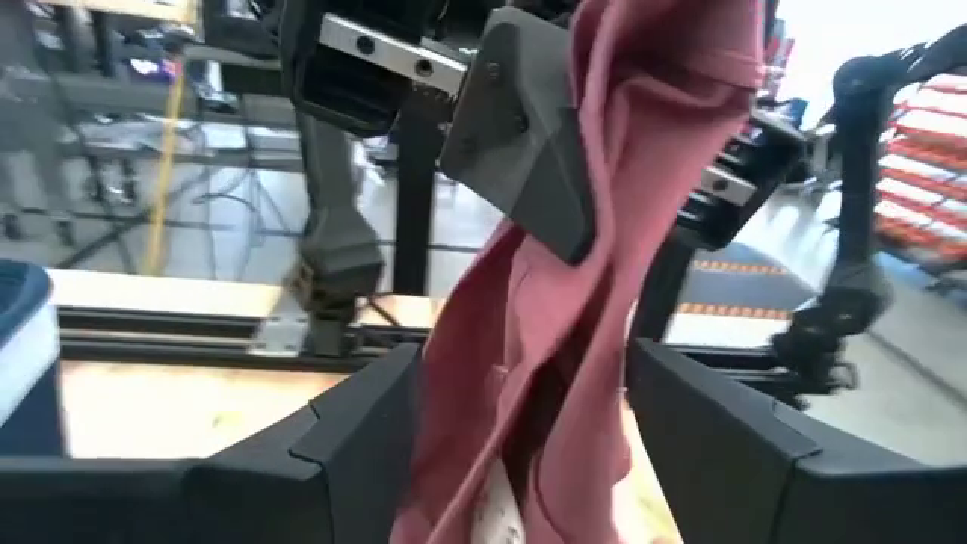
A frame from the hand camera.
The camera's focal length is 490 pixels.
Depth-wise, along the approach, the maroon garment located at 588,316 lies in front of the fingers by 1.4 centimeters.
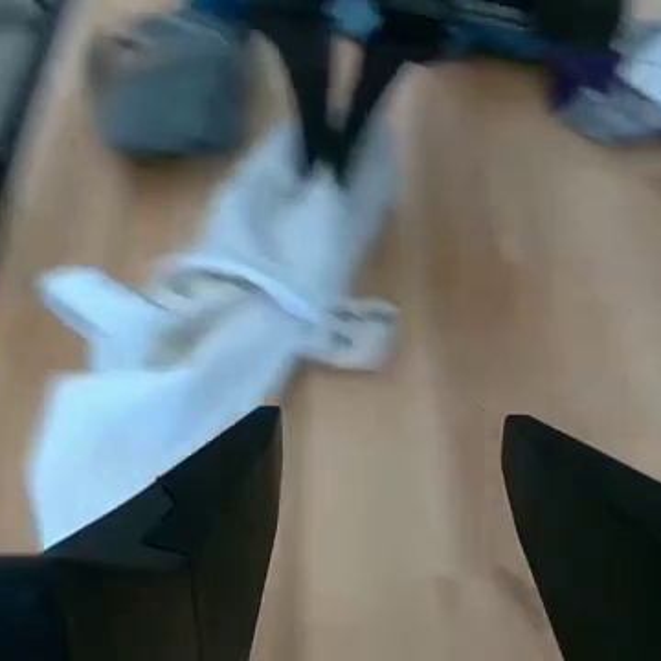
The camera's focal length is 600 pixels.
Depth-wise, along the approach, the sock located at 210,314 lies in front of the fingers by 11.1 centimeters.
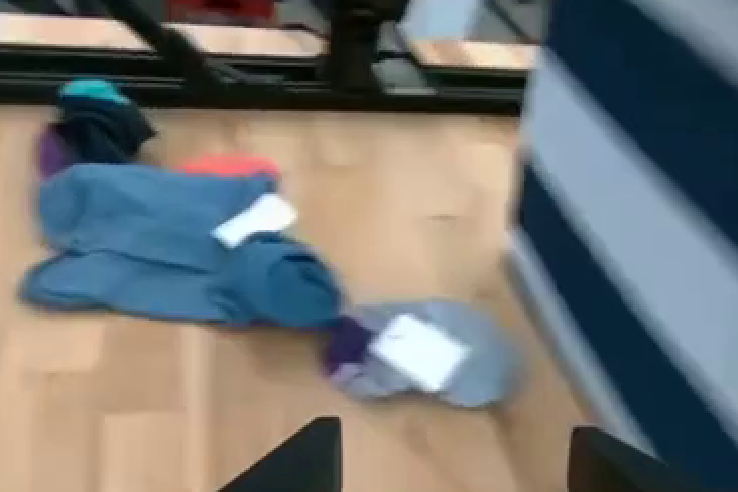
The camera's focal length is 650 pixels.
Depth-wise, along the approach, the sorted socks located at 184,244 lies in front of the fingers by 33.9 centimeters.
